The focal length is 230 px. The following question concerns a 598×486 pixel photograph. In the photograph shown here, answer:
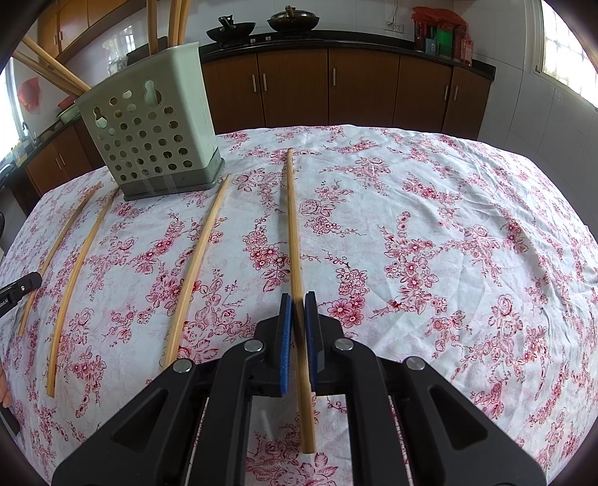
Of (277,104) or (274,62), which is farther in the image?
(277,104)

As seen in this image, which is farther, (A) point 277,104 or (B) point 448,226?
(A) point 277,104

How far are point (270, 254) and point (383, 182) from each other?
0.132m

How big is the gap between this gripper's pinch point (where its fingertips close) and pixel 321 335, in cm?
4.4

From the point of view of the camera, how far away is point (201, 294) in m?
0.137

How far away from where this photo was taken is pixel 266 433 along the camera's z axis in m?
0.083

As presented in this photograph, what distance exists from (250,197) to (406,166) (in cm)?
17.3

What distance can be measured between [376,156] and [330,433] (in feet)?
0.857

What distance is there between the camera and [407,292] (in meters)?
0.131

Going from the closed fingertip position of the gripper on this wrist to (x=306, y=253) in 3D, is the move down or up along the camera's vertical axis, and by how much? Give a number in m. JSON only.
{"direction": "up", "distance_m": 0.029}

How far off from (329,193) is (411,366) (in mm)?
160

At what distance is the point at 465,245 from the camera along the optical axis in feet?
0.498

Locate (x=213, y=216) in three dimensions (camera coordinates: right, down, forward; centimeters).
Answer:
(-6.9, -2.1, 18.0)

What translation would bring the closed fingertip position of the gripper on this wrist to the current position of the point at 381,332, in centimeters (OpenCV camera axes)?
(4.5, 1.3, -1.3)

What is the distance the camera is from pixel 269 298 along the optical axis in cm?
13.4

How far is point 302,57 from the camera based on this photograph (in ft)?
3.056

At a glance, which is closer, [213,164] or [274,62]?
[213,164]

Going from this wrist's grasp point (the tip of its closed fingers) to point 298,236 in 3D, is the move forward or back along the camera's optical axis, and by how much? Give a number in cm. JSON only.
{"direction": "forward", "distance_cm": 3.7}

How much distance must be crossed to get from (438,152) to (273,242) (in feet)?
0.865

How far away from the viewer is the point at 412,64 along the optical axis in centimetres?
90.6

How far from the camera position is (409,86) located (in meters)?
1.018

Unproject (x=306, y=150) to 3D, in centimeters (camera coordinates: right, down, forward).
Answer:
(0.9, -10.7, 25.3)

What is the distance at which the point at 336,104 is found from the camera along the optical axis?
45.34 inches

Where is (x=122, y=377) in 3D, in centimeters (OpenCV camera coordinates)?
(-11.2, 8.6, 9.5)

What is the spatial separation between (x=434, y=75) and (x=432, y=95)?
5.38 inches

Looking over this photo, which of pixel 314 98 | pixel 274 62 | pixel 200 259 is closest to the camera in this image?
pixel 200 259

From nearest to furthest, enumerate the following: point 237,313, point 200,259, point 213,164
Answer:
point 237,313
point 200,259
point 213,164
